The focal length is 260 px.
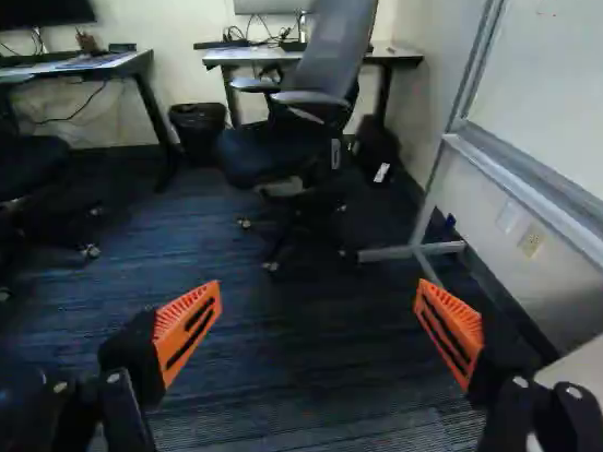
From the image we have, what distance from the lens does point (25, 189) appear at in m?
1.036

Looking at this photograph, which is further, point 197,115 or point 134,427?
point 197,115

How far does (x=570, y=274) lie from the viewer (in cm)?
76.2

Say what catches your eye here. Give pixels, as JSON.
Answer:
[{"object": "office chair", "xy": [303, 119]}]

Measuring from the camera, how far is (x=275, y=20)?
1693 mm

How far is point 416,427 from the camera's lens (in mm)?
785

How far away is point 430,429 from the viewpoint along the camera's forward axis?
0.777m

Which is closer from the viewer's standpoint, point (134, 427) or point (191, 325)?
point (134, 427)

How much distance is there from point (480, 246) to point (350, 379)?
830mm

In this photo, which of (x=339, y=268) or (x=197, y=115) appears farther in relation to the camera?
(x=197, y=115)

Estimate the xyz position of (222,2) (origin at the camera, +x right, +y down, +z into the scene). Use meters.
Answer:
(-0.485, -1.373, 1.609)

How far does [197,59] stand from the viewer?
1.804 meters

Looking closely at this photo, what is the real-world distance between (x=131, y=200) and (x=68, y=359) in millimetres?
1029

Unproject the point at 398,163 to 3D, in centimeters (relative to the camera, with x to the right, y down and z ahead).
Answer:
(71.9, -46.9, 190.8)

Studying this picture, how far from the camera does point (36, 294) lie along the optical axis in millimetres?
1191

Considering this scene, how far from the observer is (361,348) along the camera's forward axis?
97.4 centimetres

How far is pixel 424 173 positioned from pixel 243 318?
133.6cm

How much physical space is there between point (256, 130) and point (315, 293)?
0.780 metres
